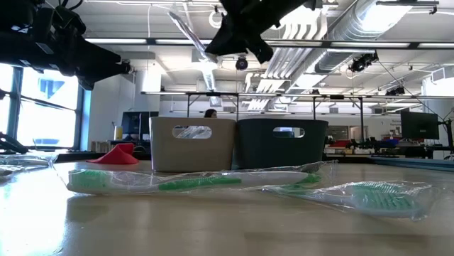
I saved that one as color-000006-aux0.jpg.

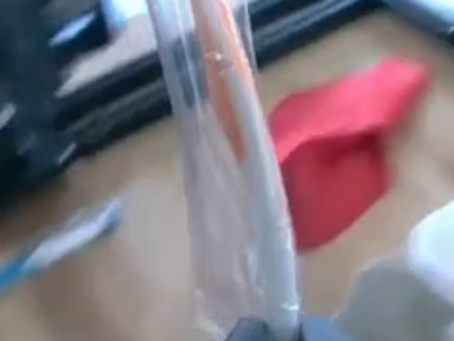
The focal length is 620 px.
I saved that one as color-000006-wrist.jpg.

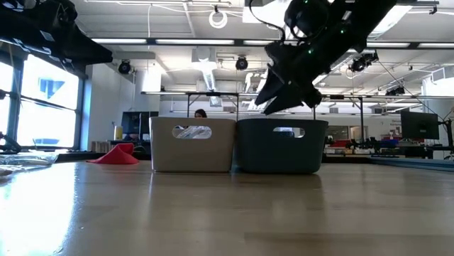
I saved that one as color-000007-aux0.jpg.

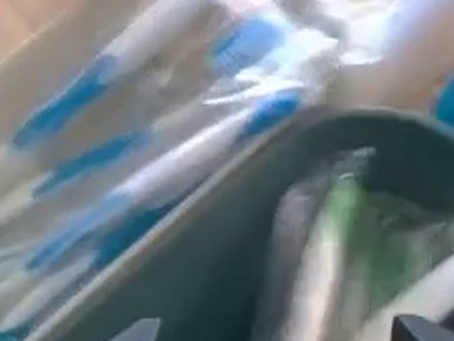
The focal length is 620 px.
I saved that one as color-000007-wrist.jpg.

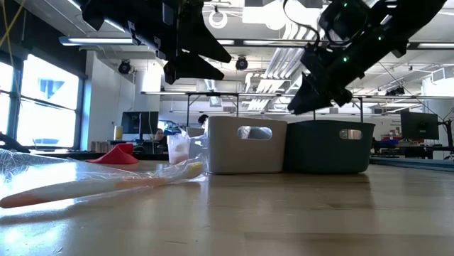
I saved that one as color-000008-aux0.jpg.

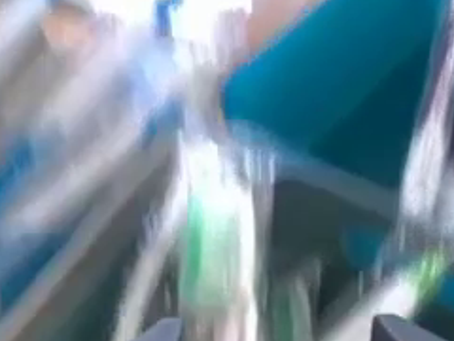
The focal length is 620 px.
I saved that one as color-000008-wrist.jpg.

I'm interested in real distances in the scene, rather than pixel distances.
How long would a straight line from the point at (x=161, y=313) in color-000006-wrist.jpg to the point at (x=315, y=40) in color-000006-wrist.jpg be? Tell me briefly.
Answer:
Just about 28.9 centimeters.
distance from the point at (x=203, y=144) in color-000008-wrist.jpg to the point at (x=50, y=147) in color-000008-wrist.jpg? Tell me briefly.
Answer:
Looks like 5.5 centimeters.
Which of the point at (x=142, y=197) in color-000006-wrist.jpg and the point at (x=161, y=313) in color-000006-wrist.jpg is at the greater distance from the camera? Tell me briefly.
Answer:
Looks like the point at (x=142, y=197) in color-000006-wrist.jpg.
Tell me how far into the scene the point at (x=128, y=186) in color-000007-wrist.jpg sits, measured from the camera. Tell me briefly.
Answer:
It's 19.6 centimeters away.
